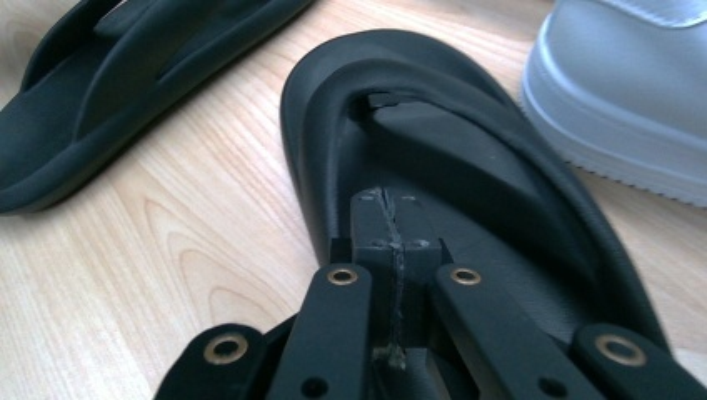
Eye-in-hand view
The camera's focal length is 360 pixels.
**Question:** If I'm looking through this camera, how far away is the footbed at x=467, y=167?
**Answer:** Looks like 160 millimetres.

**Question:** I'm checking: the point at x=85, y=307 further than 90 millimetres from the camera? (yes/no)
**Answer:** yes

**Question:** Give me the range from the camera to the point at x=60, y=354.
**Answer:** It's roughly 178 millimetres from the lens.

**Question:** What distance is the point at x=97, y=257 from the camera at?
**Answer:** Its depth is about 200 millimetres.

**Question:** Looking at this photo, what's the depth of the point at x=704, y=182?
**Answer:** It's about 135 millimetres away.

